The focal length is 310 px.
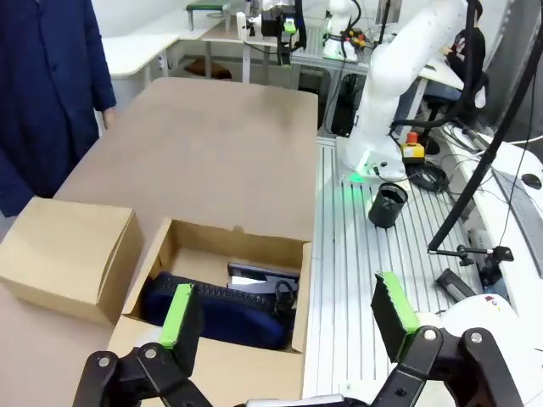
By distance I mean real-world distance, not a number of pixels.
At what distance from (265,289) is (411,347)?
422mm

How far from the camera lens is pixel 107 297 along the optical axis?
39.5 cm

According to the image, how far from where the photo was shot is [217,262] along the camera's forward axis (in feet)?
1.796

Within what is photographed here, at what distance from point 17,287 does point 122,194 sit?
1.032 feet

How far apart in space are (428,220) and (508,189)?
0.439 metres

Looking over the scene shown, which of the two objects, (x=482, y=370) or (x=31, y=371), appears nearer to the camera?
(x=482, y=370)

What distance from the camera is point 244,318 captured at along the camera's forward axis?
38.9 centimetres

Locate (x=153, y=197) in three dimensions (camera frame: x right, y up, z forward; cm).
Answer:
(-25.2, 2.3, 62.9)

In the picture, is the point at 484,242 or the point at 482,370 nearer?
the point at 482,370

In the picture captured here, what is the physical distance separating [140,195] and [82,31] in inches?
17.58

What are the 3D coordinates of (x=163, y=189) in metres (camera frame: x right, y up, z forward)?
(-0.238, 0.041, 0.649)

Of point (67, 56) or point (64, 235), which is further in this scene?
point (67, 56)

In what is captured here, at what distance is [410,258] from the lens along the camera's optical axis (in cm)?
81.8

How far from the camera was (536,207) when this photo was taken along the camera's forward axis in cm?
92.2

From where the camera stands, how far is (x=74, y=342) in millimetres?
385

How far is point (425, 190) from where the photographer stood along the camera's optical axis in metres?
1.043

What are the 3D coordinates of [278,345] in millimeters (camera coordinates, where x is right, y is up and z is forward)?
(10, -191, 398)

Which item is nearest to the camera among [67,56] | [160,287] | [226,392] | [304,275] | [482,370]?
[482,370]

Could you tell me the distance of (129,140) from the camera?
2.468 ft

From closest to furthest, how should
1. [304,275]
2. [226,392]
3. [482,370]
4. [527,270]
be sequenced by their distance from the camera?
[482,370], [226,392], [304,275], [527,270]

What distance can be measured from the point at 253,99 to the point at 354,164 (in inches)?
15.91

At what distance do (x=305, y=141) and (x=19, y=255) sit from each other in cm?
76.5

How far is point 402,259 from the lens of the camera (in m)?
0.814
